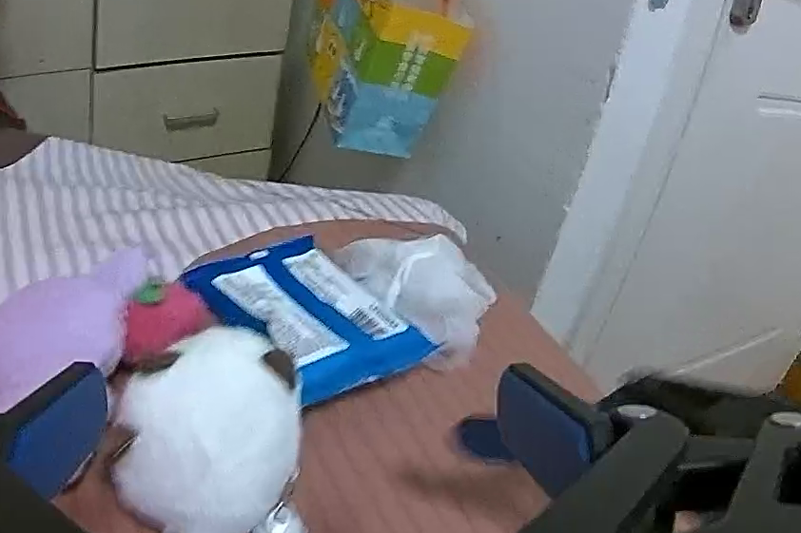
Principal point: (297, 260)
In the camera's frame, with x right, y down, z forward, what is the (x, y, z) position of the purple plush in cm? [-10.7, 5.2, 29.1]
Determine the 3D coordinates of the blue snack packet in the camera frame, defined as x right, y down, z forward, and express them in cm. [-0.5, 4.6, 38.2]
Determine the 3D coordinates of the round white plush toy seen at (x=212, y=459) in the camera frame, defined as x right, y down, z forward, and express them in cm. [-3.0, 8.9, 23.8]
